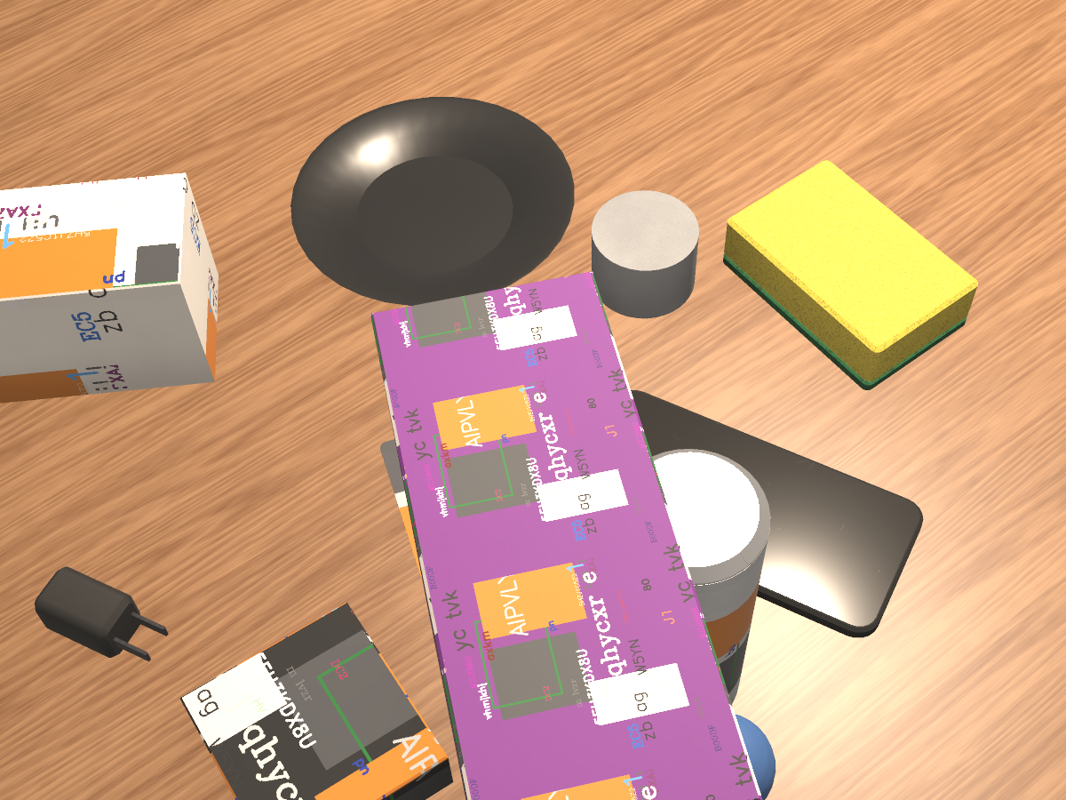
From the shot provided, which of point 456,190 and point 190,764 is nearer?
point 190,764

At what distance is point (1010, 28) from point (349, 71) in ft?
1.220

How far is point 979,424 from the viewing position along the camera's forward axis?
0.667m

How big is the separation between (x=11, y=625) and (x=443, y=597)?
33.6 centimetres

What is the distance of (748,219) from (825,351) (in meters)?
0.074

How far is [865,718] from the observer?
0.586 meters

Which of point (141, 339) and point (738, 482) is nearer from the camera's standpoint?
point (738, 482)

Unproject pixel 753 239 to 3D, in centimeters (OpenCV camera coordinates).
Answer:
(10.5, -7.6, 69.3)

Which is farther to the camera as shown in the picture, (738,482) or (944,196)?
(944,196)

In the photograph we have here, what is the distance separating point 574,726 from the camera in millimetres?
338

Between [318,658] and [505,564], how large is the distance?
0.238 metres

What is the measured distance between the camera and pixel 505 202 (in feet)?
2.462

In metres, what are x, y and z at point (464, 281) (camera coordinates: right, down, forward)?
(-0.034, -0.058, 0.710)

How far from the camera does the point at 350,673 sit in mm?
575

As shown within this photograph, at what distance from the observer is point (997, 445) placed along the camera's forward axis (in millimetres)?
660

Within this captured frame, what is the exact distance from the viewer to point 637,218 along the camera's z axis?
2.292ft

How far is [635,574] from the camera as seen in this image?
0.360 metres
